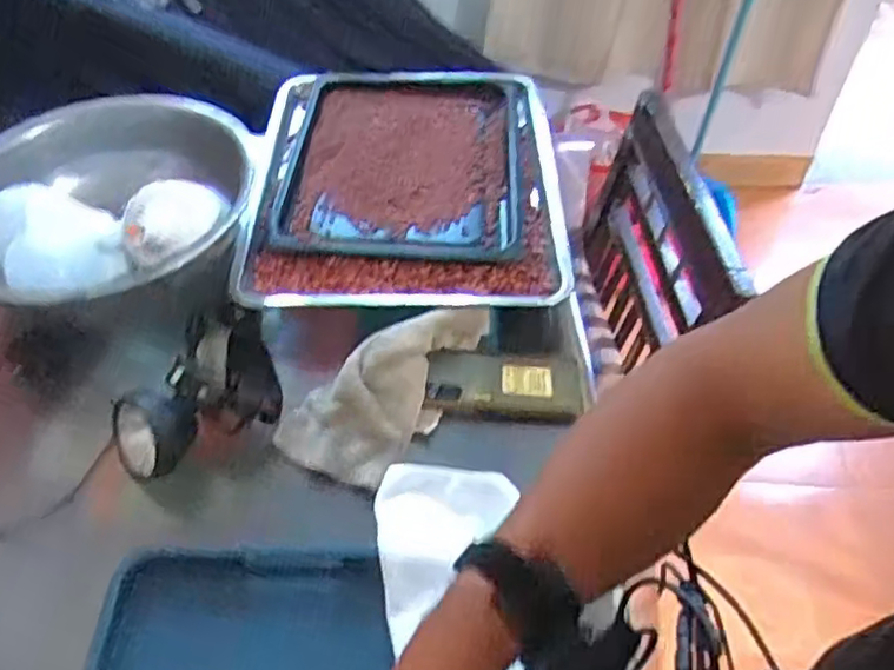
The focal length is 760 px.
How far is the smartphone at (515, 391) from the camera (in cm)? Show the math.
Edges: (427, 381), (586, 391)
Real size parallel to the image plane ≈ 15.8 cm
Size in the image = sqrt((586 - 427)^2 + (391 - 381)^2) = 159 px
Distance from the camera = focal length * real size / size in the image = 760 * 15.8 / 159 = 75.5 cm
